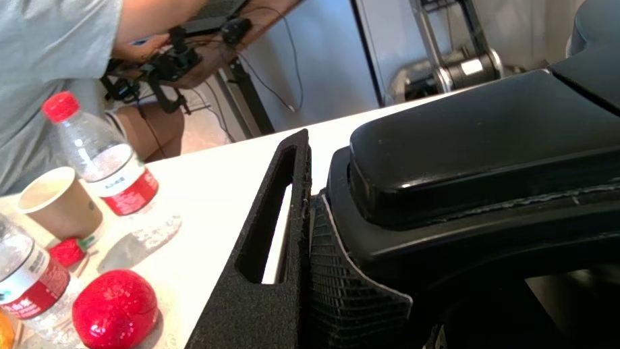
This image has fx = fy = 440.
<question>What distance separates the surface at (106,300) from the paper cup at (59,200)?
1. 392 millimeters
2. 101 millimeters
3. 199 millimeters</question>
<answer>3.</answer>
<question>Would you say the surface at (486,21) sits under 900 millimeters away from the camera?
1. No
2. Yes</question>
<answer>1.</answer>
<question>between the paper cup at (59,200) and the surface at (275,67) which is further from camera
1. the surface at (275,67)
2. the paper cup at (59,200)</question>
<answer>1.</answer>
<question>Tell me how far into the scene the surface at (503,1) sits, measured from the camera.
1. 3027 millimeters
2. 1505 millimeters
3. 748 millimeters
4. 372 millimeters</question>
<answer>2.</answer>
<question>How much distance separates the camera from the surface at (71,213)?
1. 572 millimeters
2. 1150 millimeters</question>
<answer>1.</answer>
<question>I need to know which of the surface at (106,300) and the surface at (260,68) is farther from the camera.
1. the surface at (106,300)
2. the surface at (260,68)</question>
<answer>2.</answer>
<question>What's the z-distance of the surface at (69,222) from the camera?
1. 576 millimeters
2. 265 millimeters</question>
<answer>1.</answer>
